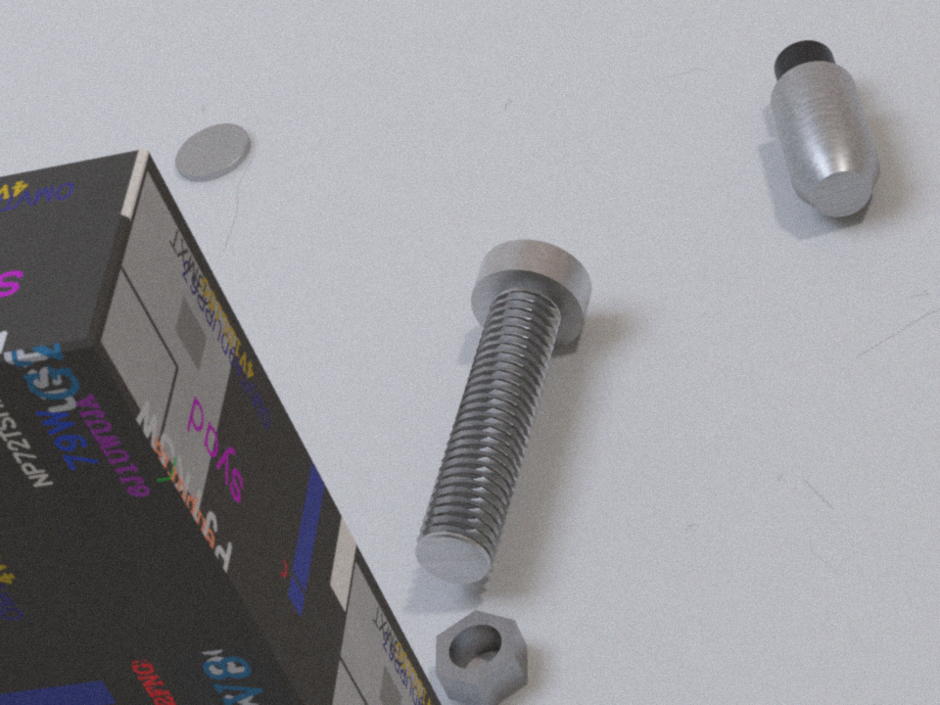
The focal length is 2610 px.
1. Which one's nearer, the nut at pixel column 477, row 642 or the coin at pixel column 212, row 152?
The nut
2. What is the depth value of the bolt at pixel column 499, row 400?
53.2 centimetres
3. Distance, the plug at pixel column 822, row 130 to the coin at pixel column 212, row 152?
17.0 centimetres
4. Compute the depth of the plug at pixel column 822, row 130 in camera coordinates.
55.9 centimetres
5. Can you tell how far pixel column 186, row 269 is from the camera?
35.9 centimetres
6. Give the 3D distance separating pixel column 186, row 269 and the nut at pixel column 477, row 642.
16.9 centimetres
